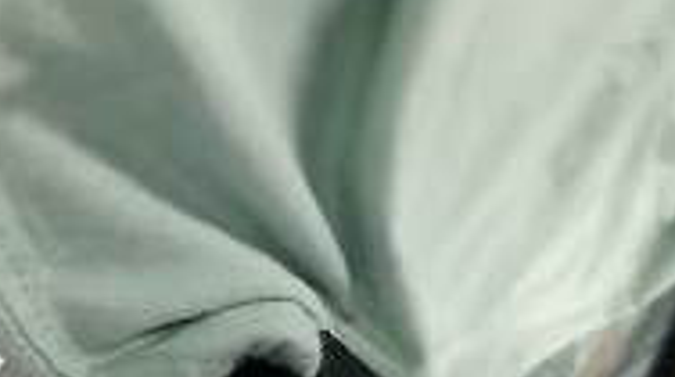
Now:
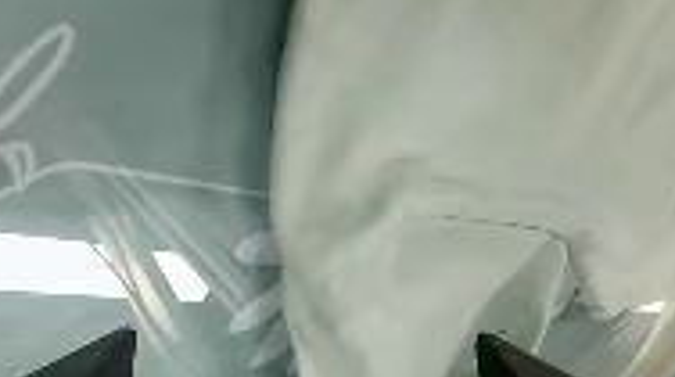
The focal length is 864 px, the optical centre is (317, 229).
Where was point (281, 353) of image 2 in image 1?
out of view
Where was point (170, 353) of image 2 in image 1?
out of view
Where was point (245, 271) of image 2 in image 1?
out of view
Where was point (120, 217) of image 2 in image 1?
out of view
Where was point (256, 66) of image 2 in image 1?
out of view
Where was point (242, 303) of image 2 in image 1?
out of view
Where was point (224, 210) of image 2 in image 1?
out of view
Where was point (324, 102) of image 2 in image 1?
out of view
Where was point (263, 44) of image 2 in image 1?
out of view
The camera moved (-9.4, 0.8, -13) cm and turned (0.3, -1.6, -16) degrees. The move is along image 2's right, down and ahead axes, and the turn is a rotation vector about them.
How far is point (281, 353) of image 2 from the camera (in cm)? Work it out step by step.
In image 1: out of view, so can't triangulate
Depth by eye ≈ 27.0 cm
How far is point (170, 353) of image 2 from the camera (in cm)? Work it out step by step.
In image 1: out of view, so can't triangulate
Depth by eye ≈ 23.2 cm
